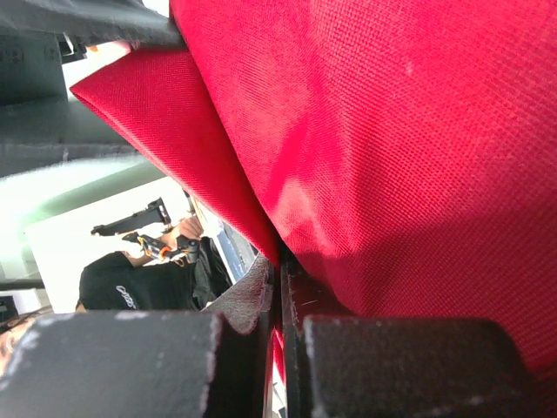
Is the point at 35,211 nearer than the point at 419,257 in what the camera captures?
No

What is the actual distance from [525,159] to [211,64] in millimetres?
95

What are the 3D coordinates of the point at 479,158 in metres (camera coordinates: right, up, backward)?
(0.040, 0.011, -0.068)

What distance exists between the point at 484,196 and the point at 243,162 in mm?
81

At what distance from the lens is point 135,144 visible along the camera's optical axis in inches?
4.53

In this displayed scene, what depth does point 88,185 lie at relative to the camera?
220.0 centimetres

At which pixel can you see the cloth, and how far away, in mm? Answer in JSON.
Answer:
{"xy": [392, 131], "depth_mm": 78}

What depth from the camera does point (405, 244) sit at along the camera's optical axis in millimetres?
88

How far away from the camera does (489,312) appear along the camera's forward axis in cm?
7.8

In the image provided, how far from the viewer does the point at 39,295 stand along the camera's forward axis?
8.740 feet

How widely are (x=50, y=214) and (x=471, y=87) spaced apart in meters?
2.670

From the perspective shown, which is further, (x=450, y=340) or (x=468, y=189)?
(x=468, y=189)

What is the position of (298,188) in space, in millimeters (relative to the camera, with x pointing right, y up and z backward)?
(5, 7, -108)

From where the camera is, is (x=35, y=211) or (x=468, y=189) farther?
(x=35, y=211)

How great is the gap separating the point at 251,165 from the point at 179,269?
1.080m

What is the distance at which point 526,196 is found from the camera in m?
0.064

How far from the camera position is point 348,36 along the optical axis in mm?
75

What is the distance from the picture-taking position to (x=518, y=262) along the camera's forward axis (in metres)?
0.070
